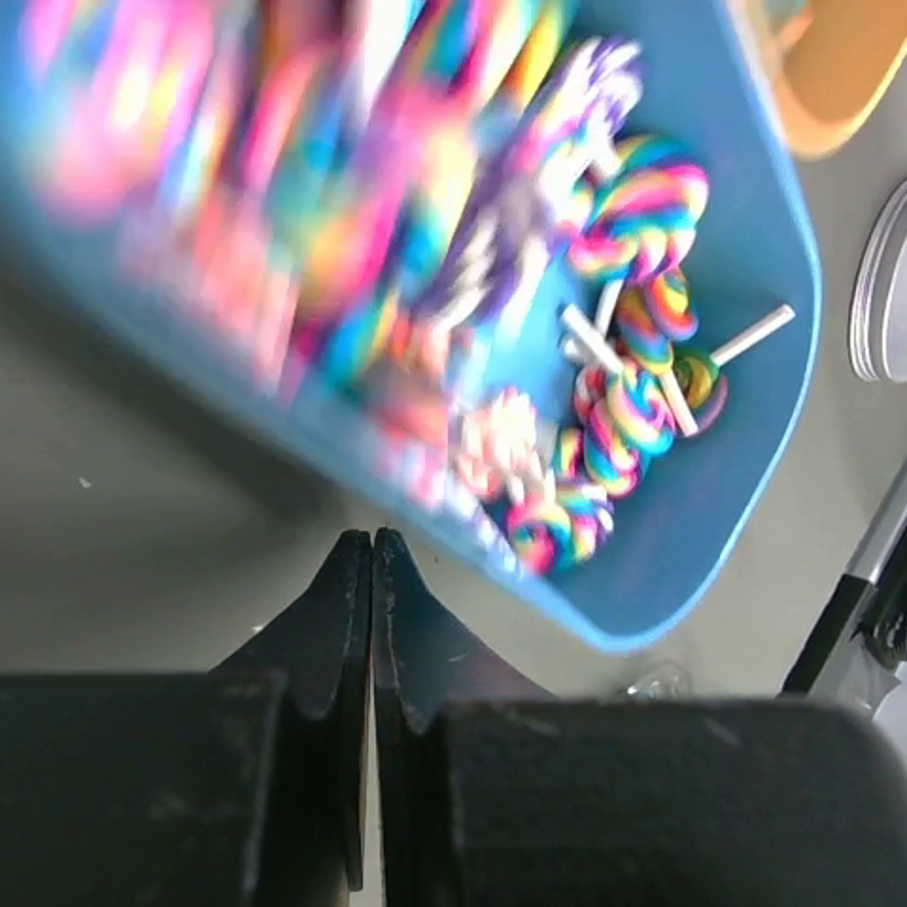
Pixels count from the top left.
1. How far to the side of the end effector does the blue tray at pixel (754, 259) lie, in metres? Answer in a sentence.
The horizontal offset in the image from the tool tip to the blue tray at pixel (754, 259) is 0.091 metres to the right.
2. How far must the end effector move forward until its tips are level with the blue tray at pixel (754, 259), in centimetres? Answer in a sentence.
Looking down the gripper's axis, the fingertips are behind the blue tray at pixel (754, 259) by 6.8 centimetres.
